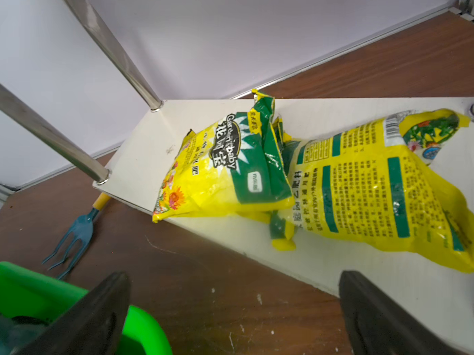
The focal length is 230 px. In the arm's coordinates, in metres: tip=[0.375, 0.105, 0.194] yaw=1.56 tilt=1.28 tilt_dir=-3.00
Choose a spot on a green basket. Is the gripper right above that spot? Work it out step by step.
Green basket: pixel (9, 288)
Where the gripper would land: (308, 346)
Offset right in the image ≈ -0.329 m
Offset up in the image ≈ 0.054 m
Image right, in the arm's axes = (cos(yaw), sin(yaw)) = (cos(1.56), sin(1.56)) = (0.011, 1.000)
Image up, in the arm's axes = (-sin(yaw), cos(yaw)) = (-1.000, 0.011)
Move = offset right * image right + offset up * image up = -0.329 * (0.011, 1.000) + 0.054 * (-1.000, 0.011) = (-0.058, -0.328) m
New position = tip + move = (0.375, 0.105) + (-0.058, -0.328) = (0.317, -0.223) m
Distance to move = sqrt((-0.058)^2 + (-0.328)^2) = 0.333 m
Lined up (within 0.02 m)? 0.333 >= 0.02, so no
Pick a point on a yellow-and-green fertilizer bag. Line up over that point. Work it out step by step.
Yellow-and-green fertilizer bag: pixel (371, 195)
Where the gripper would land: (308, 346)
Offset right in the image ≈ 0.072 m
Offset up in the image ≈ 0.052 m
Image right, in the arm's axes = (cos(yaw), sin(yaw)) = (cos(1.56), sin(1.56)) = (0.011, 1.000)
Image up, in the arm's axes = (-sin(yaw), cos(yaw)) = (-1.000, 0.011)
Move = offset right * image right + offset up * image up = 0.072 * (0.011, 1.000) + 0.052 * (-1.000, 0.011) = (-0.051, 0.073) m
New position = tip + move = (0.375, 0.105) + (-0.051, 0.073) = (0.324, 0.178) m
Distance to move = sqrt((-0.051)^2 + 0.073^2) = 0.089 m
Lined up to begin with (within 0.02 m)? 0.089 >= 0.02, so no
